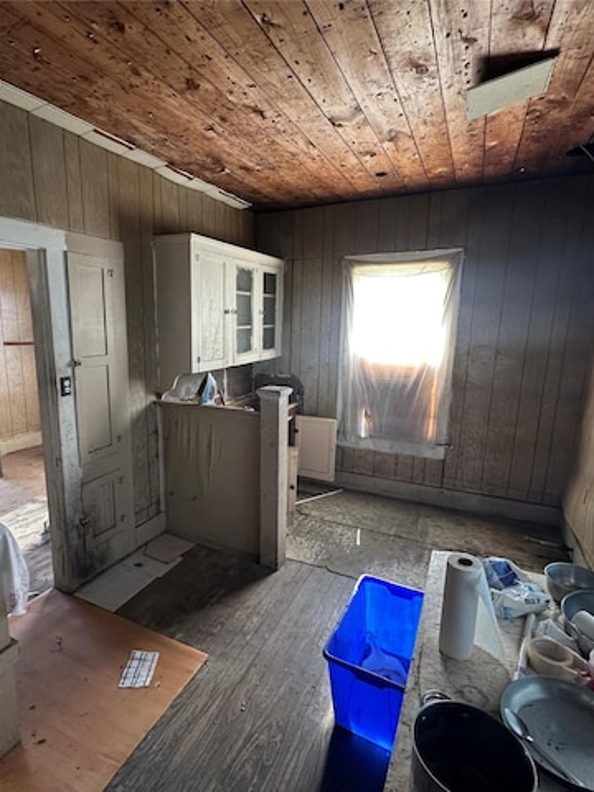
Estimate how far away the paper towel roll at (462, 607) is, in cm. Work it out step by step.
Opposite edges: (469, 555), (456, 661)
Real size ≈ 24.6 cm
Size in pixels = √((469 - 456)² + (661 - 555)²) = 107 px
Focal length ≈ 420 px
Distance = focal length × real size / size in pixels = 420 × 24.6 / 107 = 96.6 cm
